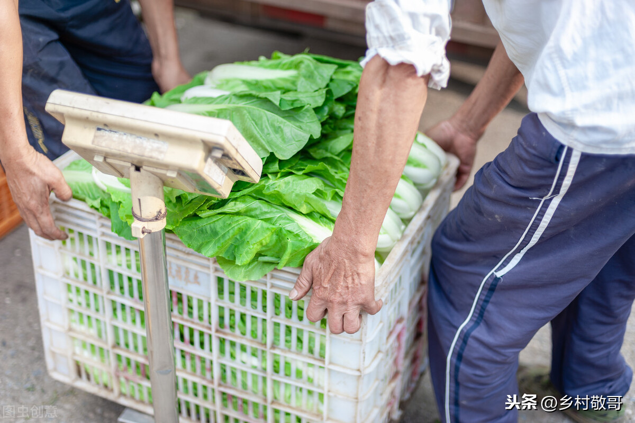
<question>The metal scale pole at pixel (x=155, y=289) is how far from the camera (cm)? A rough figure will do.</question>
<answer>106 centimetres</answer>
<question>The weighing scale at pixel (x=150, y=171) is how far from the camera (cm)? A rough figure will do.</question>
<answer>95 centimetres</answer>
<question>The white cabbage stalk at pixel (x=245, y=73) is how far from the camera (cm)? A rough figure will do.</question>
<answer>143 centimetres</answer>
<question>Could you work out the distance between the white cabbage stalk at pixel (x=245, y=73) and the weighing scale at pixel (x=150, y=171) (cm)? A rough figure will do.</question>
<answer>51 centimetres</answer>
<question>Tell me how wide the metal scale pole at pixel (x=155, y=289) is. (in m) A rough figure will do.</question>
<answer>0.03 metres</answer>
